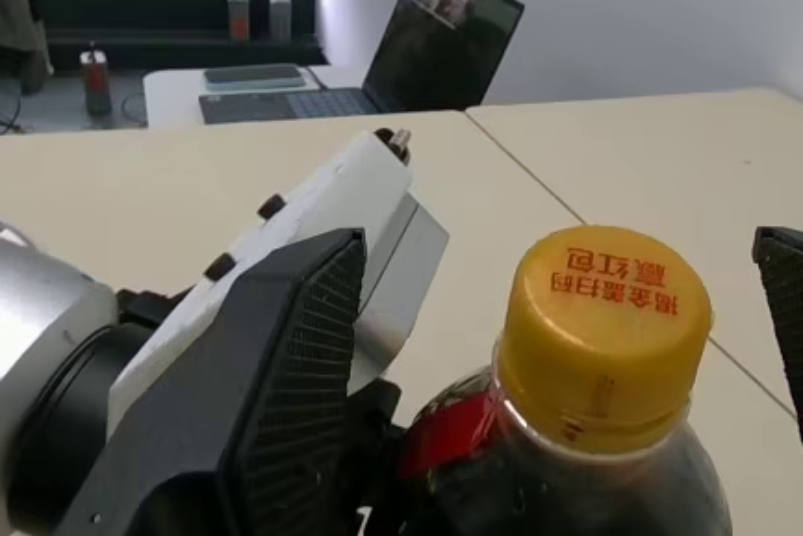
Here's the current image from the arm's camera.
Q1. What's the grasp width for the yellow cap at pixel (612, 332)? In millimeters, please. Just the number.
A1. 24

Q2. How far away from the viewer does the yellow cap at pixel (612, 332) sit? In millimeters, please. Just the number.
A2. 86

